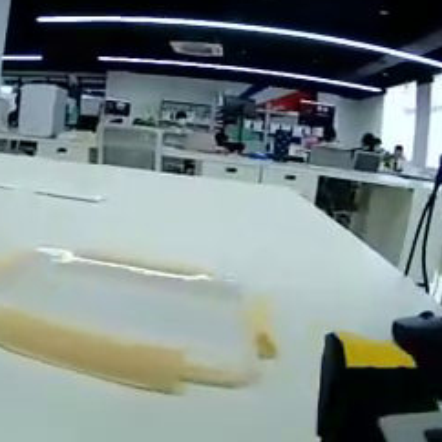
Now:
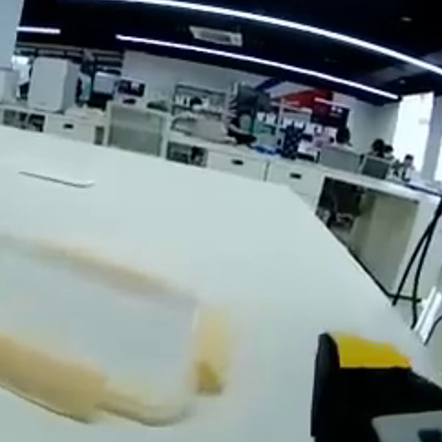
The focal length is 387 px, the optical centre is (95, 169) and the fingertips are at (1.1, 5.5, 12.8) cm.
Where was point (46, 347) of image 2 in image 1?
[121, 334]
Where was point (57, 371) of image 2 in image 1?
[132, 355]
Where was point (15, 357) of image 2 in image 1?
[88, 348]
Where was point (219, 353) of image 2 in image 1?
[272, 326]
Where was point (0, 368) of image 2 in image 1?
[77, 359]
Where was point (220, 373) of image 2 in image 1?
[275, 342]
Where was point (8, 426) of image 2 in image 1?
[101, 407]
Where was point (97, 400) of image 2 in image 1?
[178, 375]
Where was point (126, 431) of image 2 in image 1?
[210, 397]
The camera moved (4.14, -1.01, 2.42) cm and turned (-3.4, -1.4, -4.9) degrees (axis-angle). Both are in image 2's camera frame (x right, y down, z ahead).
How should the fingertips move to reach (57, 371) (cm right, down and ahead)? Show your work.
In image 1: (132, 355)
Lens distortion: too large to triangulate
Estimated depth ≈ 17.4 cm
Right of the camera ≈ -1.9 cm
Down from the camera ≈ 10.1 cm
From the fingertips = (right, down, depth) − fingertips = (-1.9, 10.1, 17.4) − (1.1, 5.5, 12.8) = (-3.0, 4.6, 4.6) cm
Between the fingers? no
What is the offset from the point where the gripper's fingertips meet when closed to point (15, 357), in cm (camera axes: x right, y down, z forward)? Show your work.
In image 1: (88, 348)
Lens distortion: too large to triangulate
Estimated depth ≈ 18.1 cm
Right of the camera ≈ -4.1 cm
Down from the camera ≈ 9.8 cm
From the fingertips = (right, down, depth) − fingertips = (-4.1, 9.8, 18.1) − (1.1, 5.5, 12.8) = (-5.2, 4.3, 5.3) cm
Between the fingers? no
